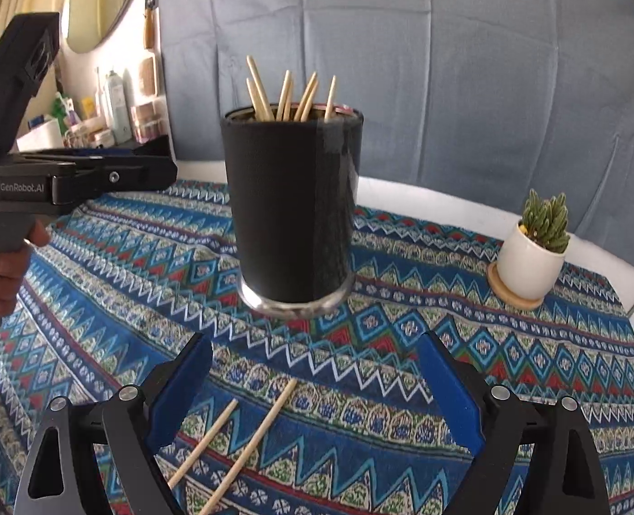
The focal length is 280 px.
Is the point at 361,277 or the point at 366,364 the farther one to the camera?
the point at 361,277

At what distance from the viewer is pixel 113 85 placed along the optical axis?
19.87 inches

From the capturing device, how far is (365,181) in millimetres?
489

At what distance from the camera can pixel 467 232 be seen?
359 mm

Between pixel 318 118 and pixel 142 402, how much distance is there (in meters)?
0.243

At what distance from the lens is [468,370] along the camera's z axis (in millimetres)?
82

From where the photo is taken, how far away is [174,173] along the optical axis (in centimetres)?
13.5

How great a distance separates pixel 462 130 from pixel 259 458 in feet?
1.572

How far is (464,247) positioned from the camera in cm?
33.0

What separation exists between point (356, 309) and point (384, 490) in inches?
6.34

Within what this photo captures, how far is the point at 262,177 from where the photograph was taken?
175mm

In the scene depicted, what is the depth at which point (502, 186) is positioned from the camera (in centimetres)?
38.7

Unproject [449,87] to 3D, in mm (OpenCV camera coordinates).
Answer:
(204, -259, 333)

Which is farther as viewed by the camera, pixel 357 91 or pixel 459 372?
pixel 357 91

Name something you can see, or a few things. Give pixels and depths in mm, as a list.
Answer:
- white pot (532,257): 219 mm
- cloth (448,457): 139 mm

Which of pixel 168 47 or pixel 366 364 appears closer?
pixel 366 364

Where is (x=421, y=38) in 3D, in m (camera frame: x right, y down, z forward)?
(0.159, -0.330, 0.303)

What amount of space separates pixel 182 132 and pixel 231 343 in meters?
0.581
